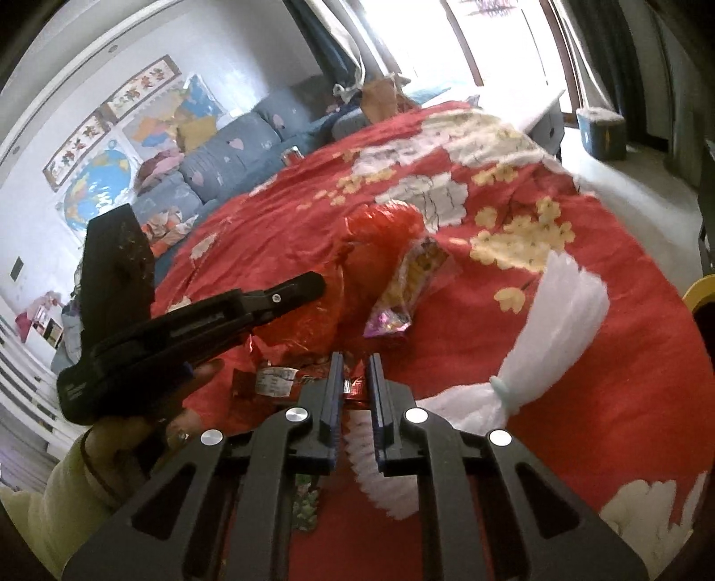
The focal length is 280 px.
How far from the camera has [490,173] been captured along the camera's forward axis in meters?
0.226

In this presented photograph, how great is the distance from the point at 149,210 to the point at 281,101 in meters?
1.656

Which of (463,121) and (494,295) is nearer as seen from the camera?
(494,295)

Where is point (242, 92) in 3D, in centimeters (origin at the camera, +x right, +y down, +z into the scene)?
(-121.2, -216.8, 217.2)

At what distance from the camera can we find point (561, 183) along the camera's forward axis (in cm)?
17.9

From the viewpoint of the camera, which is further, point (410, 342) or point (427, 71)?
point (427, 71)

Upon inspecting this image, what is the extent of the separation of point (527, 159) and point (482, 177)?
0.057 m

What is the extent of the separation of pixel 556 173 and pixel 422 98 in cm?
154.9

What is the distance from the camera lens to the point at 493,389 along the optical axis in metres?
0.105

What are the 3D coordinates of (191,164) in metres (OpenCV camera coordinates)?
(-1.498, -1.185, 1.964)

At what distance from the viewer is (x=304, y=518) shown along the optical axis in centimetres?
10.7

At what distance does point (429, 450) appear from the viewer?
0.062 meters

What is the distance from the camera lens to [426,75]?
1.829m

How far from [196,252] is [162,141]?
2.461m

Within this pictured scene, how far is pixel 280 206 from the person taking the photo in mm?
446

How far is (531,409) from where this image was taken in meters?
0.101

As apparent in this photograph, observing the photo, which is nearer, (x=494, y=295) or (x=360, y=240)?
(x=494, y=295)

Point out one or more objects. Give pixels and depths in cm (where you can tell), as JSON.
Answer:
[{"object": "white foam fruit net", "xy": [559, 322]}, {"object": "yellow-rimmed black bin", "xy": [703, 294]}, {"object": "red snack wrapper", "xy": [285, 380], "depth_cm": 14.5}, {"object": "blue sofa", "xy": [232, 151], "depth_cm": 209.6}, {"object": "green wrapper", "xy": [305, 501], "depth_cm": 11.3}]
